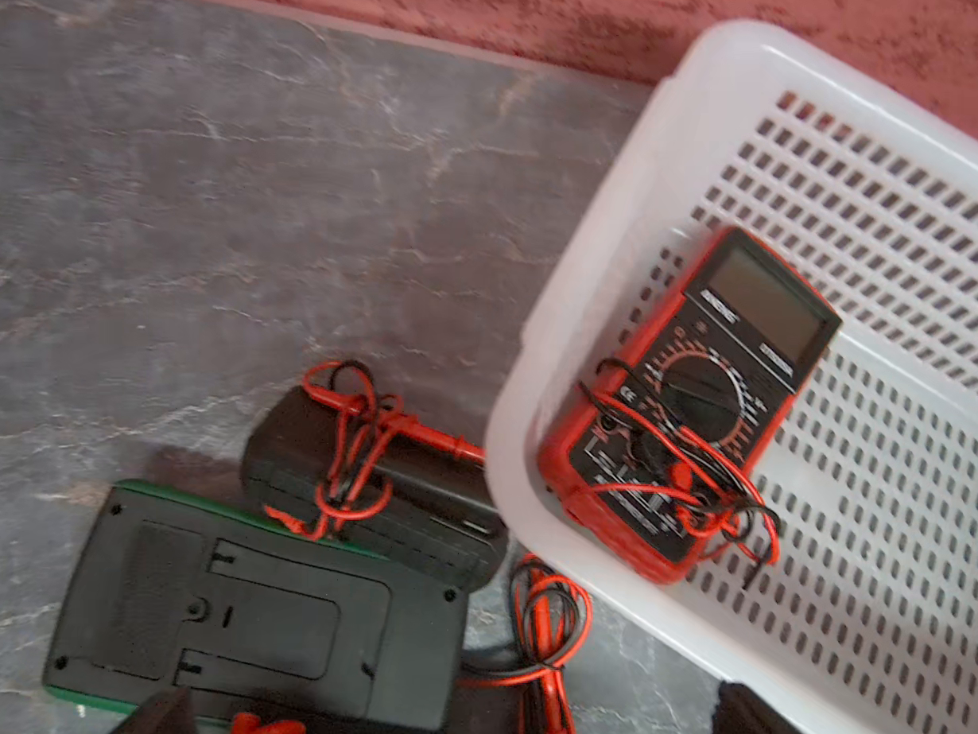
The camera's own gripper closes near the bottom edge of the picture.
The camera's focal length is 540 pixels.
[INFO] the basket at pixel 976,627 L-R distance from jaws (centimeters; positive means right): +29.4
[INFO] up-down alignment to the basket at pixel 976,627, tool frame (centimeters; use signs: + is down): +14.7
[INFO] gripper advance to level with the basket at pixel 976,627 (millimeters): 152
